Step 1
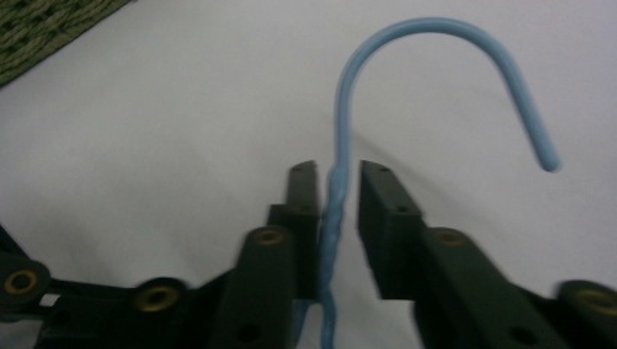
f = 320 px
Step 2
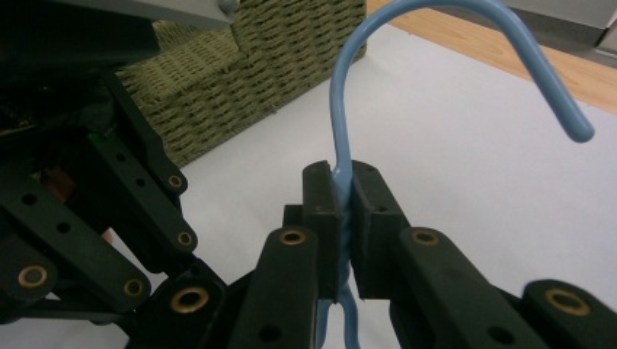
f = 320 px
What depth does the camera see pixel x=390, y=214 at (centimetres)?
About 7.7 cm
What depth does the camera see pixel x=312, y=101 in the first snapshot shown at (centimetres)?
About 16.3 cm
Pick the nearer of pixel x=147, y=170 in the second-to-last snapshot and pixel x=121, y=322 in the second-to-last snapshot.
Pixel x=121, y=322 in the second-to-last snapshot
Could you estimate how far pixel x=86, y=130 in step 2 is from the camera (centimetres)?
About 11.6 cm
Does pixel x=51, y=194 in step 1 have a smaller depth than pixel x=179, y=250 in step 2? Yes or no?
No
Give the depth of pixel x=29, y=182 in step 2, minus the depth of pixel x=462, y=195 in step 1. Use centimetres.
-3.8 cm
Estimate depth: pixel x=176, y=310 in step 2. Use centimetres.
About 5.3 cm
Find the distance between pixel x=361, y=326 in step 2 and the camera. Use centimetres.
About 19.6 cm
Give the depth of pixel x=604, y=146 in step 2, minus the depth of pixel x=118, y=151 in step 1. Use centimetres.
8.9 cm
